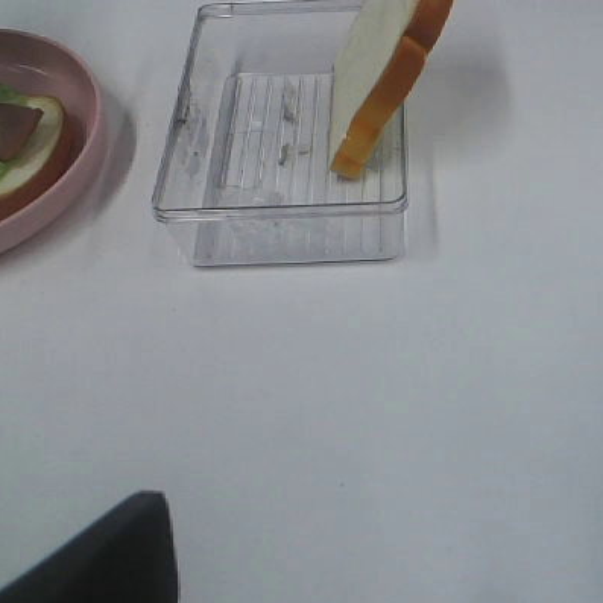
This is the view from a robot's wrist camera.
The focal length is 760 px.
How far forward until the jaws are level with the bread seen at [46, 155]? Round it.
14 inches
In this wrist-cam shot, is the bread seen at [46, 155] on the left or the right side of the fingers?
left
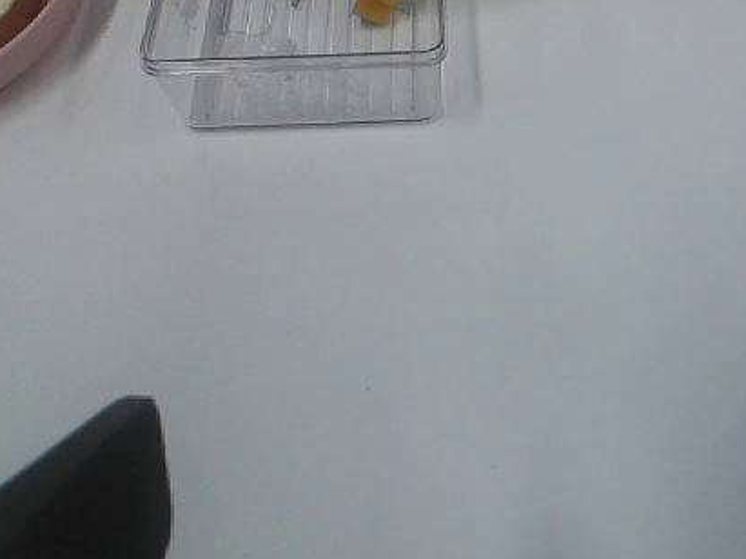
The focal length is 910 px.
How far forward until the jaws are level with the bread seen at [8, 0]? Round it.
14 inches
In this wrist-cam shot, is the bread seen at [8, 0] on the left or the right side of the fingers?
left
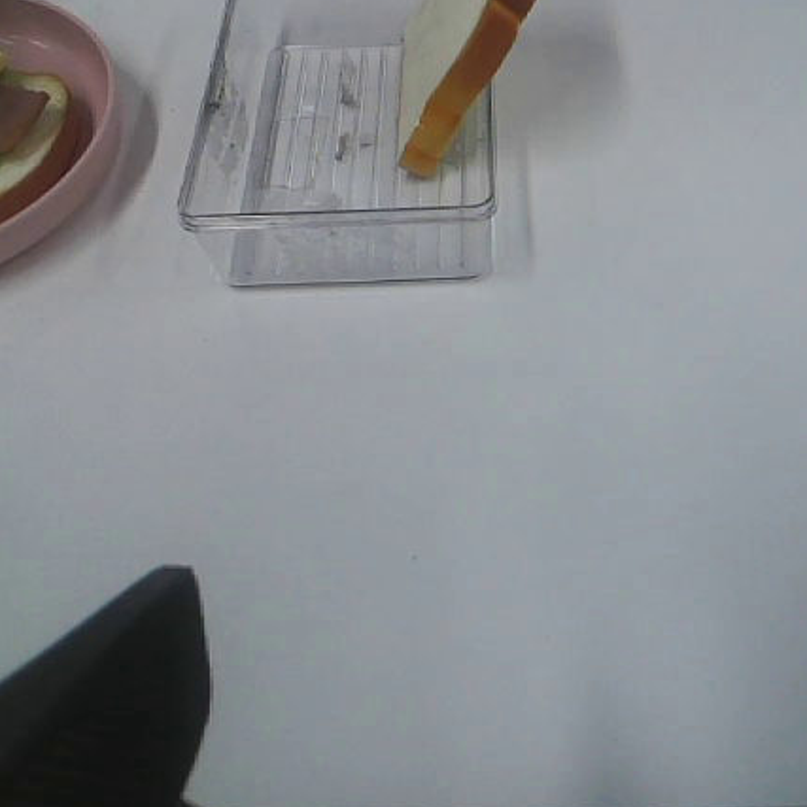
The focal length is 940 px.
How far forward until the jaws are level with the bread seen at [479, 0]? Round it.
13 inches
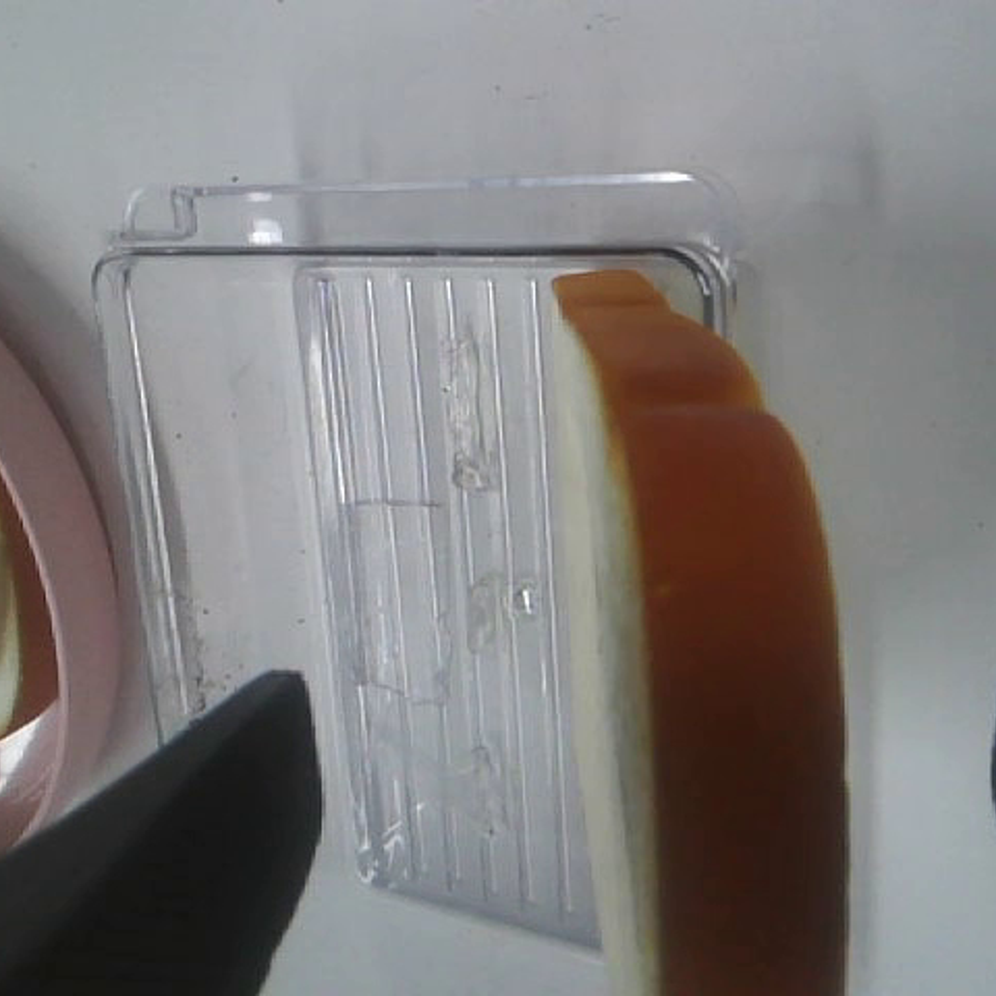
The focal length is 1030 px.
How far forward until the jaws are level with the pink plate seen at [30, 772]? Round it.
7 inches
